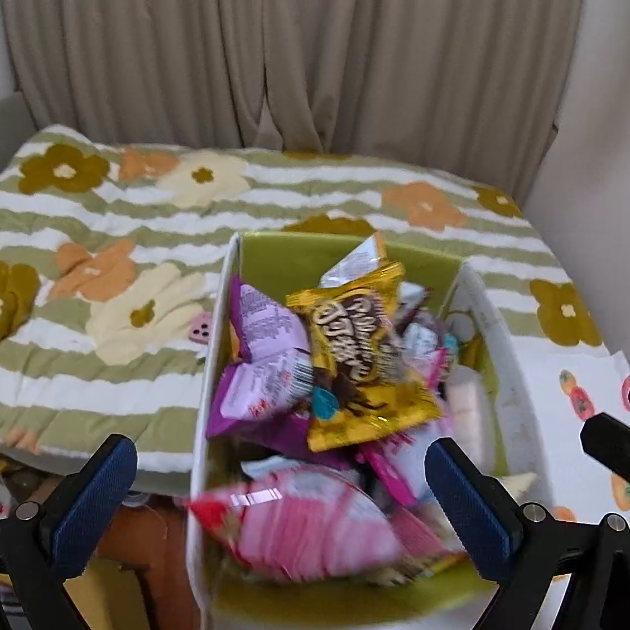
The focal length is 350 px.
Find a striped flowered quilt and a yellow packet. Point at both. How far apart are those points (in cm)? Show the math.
Striped flowered quilt: at (63, 341), depth ~ 58.2 cm
Yellow packet: at (367, 394), depth ~ 21.2 cm
Difference across the image ~ 48.5 cm
Depth difference = 58.2 - 21.2 = 37.0 cm
Straight-line distance = sqrt(difference across the image**2 + depth difference**2) = sqrt(48.5**2 + 37.0**2) = 61.0 cm
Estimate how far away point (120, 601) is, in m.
0.561
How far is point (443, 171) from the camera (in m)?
1.154
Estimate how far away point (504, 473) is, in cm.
23.6
